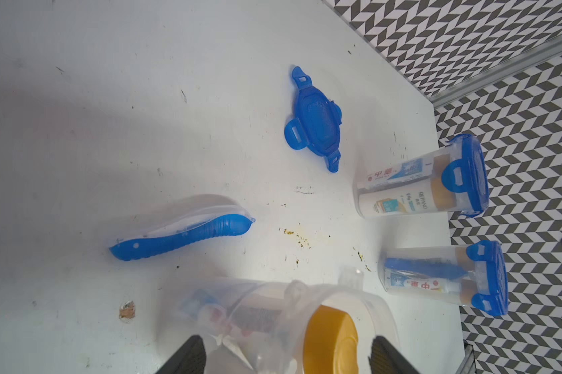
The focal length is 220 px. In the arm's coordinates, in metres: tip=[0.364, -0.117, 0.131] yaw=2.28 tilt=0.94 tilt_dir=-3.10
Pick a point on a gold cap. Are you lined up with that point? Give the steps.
Gold cap: pixel (329, 350)
Going straight down, the gripper lands at: (186, 306)
Error right in the image ≈ 0.022 m
Error up in the image ≈ -0.004 m
Image right, in the arm's axes = (cos(yaw), sin(yaw)) = (cos(2.28), sin(2.28)) = (-0.651, 0.759)
Image up, in the arm's axes = (-sin(yaw), cos(yaw)) = (-0.759, -0.651)
Move = error right × image right + error up × image up = 0.022 × (-0.651, 0.759) + (-0.004) × (-0.759, -0.651) = (-0.011, 0.019) m
Target = tip + move = (0.364, -0.117) + (-0.011, 0.019) = (0.353, -0.098) m
Distance to move = √((-0.011)² + 0.019²) = 0.022 m
Lined up (within 0.02 m)? 0.022 ≥ 0.02, so no
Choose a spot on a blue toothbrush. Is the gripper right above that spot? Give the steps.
Blue toothbrush: pixel (180, 234)
Going straight down, the gripper lands at: (186, 306)
Error right in the image ≈ -0.012 m
Error up in the image ≈ 0.052 m
Image right, in the arm's axes = (cos(yaw), sin(yaw)) = (cos(2.28), sin(2.28)) = (-0.651, 0.759)
Image up, in the arm's axes = (-sin(yaw), cos(yaw)) = (-0.759, -0.651)
Move = error right × image right + error up × image up = -0.012 × (-0.651, 0.759) + 0.052 × (-0.759, -0.651) = (-0.032, -0.043) m
Target = tip + move = (0.364, -0.117) + (-0.032, -0.043) = (0.332, -0.160) m
Distance to move = √((-0.032)² + (-0.043)²) = 0.054 m
Lined up (within 0.02 m)? 0.054 ≥ 0.02, so no
